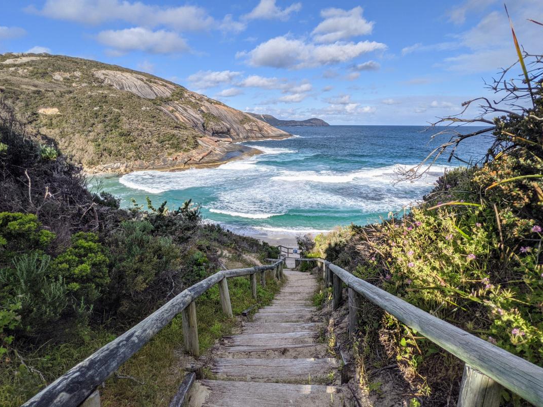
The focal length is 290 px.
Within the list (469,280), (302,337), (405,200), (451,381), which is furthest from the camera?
(405,200)

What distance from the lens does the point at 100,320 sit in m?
3.37

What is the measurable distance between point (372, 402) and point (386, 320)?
2.52 ft

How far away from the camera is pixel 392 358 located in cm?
247

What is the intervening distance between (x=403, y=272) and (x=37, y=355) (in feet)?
10.8

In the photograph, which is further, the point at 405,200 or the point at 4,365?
the point at 405,200

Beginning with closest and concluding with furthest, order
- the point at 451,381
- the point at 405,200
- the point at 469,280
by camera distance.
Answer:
the point at 451,381, the point at 469,280, the point at 405,200

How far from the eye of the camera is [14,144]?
519 cm

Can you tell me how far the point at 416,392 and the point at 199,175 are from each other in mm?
37070

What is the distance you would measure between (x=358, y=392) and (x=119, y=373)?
1999mm

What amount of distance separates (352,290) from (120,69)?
8245 centimetres

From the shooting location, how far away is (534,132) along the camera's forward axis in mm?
2477

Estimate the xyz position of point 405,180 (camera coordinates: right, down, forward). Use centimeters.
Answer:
(182, -31, 383)

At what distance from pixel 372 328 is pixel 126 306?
2.80 meters

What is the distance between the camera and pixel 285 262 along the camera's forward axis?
667 inches

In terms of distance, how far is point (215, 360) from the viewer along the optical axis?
3.23m

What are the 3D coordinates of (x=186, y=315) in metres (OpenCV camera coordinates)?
(-0.93, 1.23, 3.21)

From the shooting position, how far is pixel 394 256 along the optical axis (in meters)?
3.26

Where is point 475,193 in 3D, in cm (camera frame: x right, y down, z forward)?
(228, -11, 313)

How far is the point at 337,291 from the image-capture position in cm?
439

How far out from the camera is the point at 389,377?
2.32m

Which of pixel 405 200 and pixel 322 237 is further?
pixel 405 200

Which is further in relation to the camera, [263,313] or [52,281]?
[263,313]
